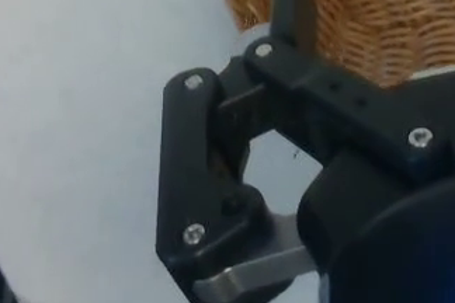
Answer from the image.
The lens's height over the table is 14 in.
